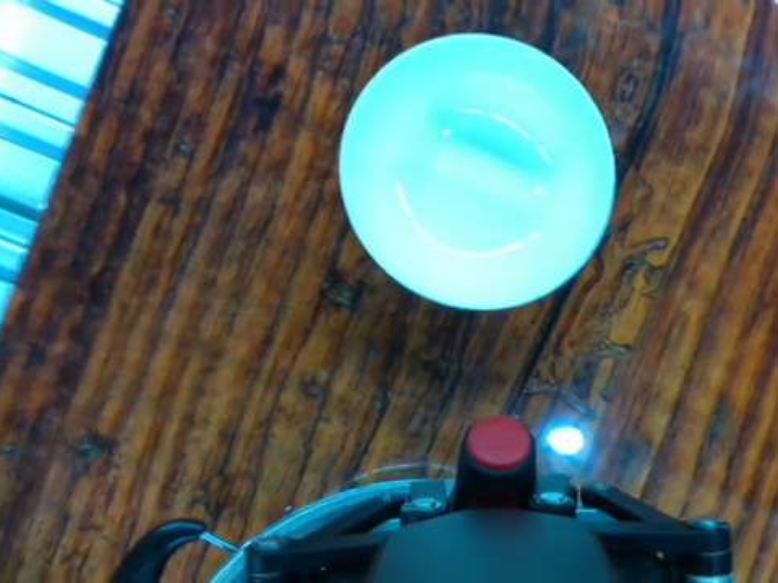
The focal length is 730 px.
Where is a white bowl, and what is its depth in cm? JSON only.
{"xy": [477, 162], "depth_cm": 47.5}
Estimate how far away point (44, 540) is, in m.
0.448
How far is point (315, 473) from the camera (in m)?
0.470
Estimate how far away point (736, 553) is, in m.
0.507
